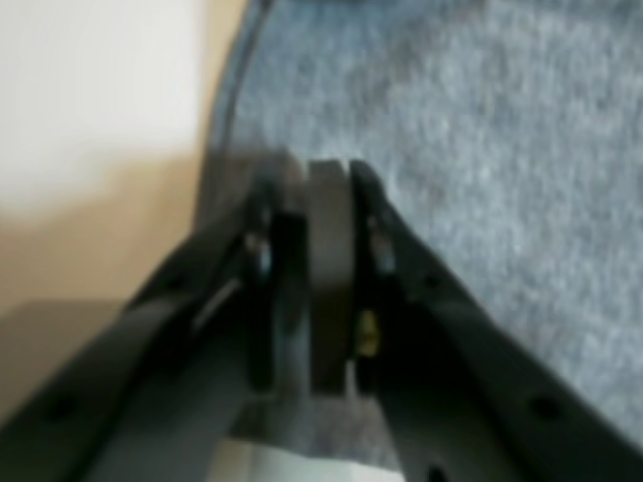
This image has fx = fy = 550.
Q: Estimate how far from the lens the surface at (22,181) is. No need to be exact. Tell me briefly.
A: 15 centimetres or so.
Q: How far is the surface at (76,113) away from the surface at (322,270)? No need to be exact. Tell me briefly.
A: Approximately 10 centimetres.
Q: Which is further off, the surface at (18,199) or the surface at (576,421)? Tell me briefly.
A: The more distant is the surface at (18,199).
